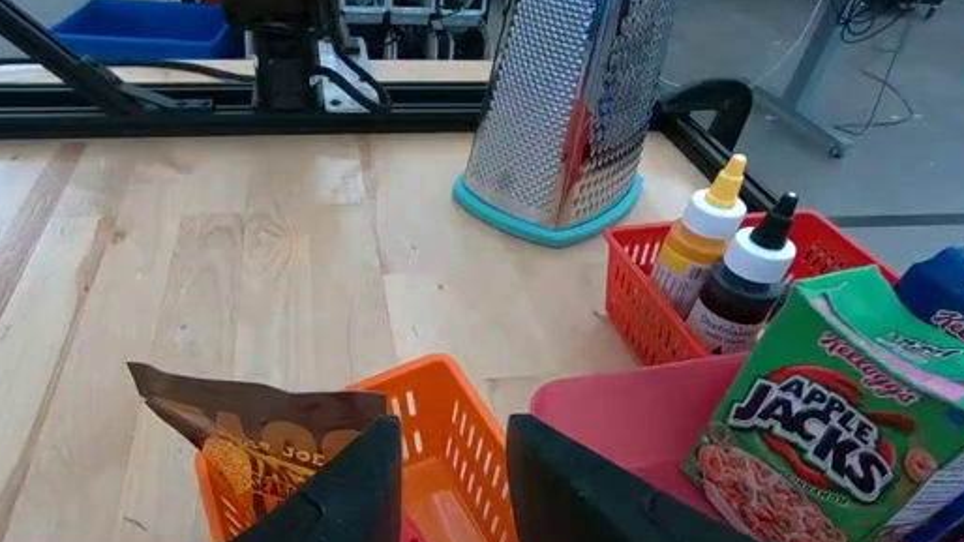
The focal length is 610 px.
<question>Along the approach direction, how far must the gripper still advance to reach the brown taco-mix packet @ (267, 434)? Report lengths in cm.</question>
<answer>About 6.3 centimeters</answer>
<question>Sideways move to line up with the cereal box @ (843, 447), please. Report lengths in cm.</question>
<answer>Right: 15.6 centimeters</answer>
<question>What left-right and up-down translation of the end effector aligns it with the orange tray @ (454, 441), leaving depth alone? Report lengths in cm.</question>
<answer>Right: 1.6 centimeters, down: 8.4 centimeters</answer>
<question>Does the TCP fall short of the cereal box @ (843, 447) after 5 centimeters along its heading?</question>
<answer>Yes</answer>
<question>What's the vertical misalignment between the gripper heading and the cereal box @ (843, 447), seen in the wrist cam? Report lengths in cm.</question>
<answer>Down: 6.2 centimeters</answer>
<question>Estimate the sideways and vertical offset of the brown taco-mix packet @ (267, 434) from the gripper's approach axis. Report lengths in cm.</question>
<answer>Left: 4.8 centimeters, down: 3.5 centimeters</answer>
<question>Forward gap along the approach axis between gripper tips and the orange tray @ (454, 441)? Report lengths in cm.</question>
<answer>About 14.2 centimeters</answer>
